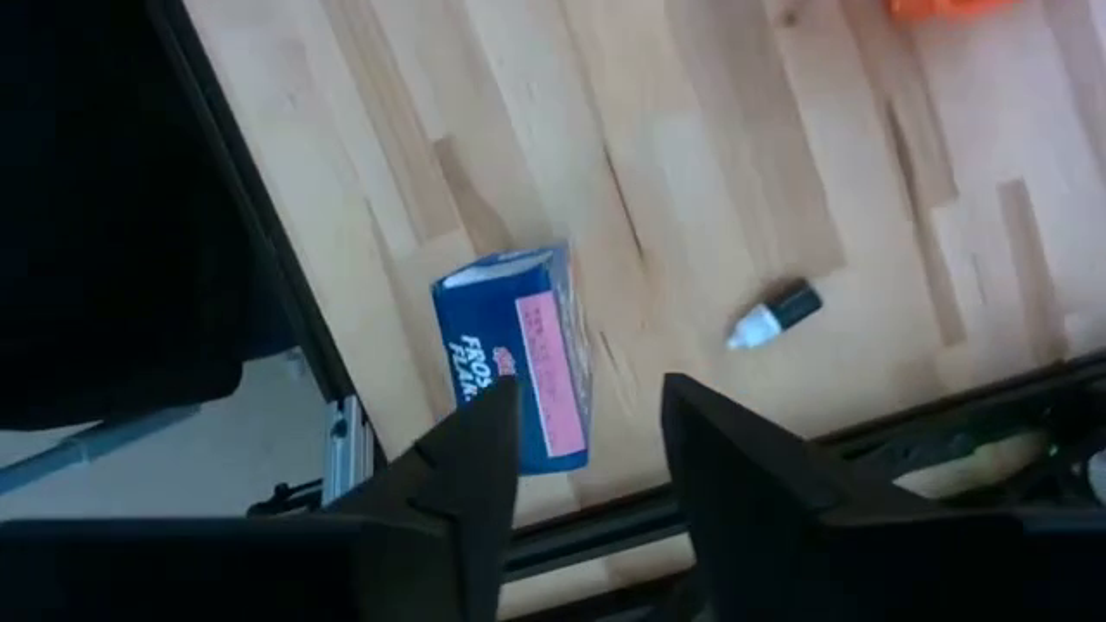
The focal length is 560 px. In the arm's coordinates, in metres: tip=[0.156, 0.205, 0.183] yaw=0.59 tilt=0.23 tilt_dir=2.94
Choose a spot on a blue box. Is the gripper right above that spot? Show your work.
Blue box: pixel (521, 353)
Spot straight below the gripper: (631, 272)
Offset right in the picture ≈ -0.032 m
Offset up in the picture ≈ -0.010 m
Picture right, in the arm's axes = (cos(yaw), sin(yaw)) = (cos(0.59), sin(0.59)) = (0.831, 0.556)
Picture up, in the arm's axes = (-sin(yaw), cos(yaw)) = (-0.556, 0.831)
Move = offset right × picture right + offset up × picture up = -0.032 × (0.831, 0.556) + (-0.010) × (-0.556, 0.831) = (-0.021, -0.026) m
Target = tip + move = (0.156, 0.205) + (-0.021, -0.026) = (0.135, 0.179) m
Length of the move = √((-0.021)² + (-0.026)²) = 0.033 m
Lined up (within 0.02 m)? 0.033 ≥ 0.02, so no
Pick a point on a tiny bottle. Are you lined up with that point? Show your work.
Tiny bottle: pixel (773, 315)
Spot straight below the gripper: (631, 272)
Offset right in the picture ≈ 0.070 m
Offset up in the picture ≈ -0.018 m
Picture right, in the arm's axes = (cos(yaw), sin(yaw)) = (cos(0.59), sin(0.59)) = (0.831, 0.556)
Picture up, in the arm's axes = (-sin(yaw), cos(yaw)) = (-0.556, 0.831)
Move = offset right × picture right + offset up × picture up = 0.070 × (0.831, 0.556) + (-0.018) × (-0.556, 0.831) = (0.068, 0.024) m
Target = tip + move = (0.156, 0.205) + (0.068, 0.024) = (0.224, 0.229) m
Length of the move = √(0.068² + 0.024²) = 0.072 m
Lined up (within 0.02 m)? 0.072 ≥ 0.02, so no
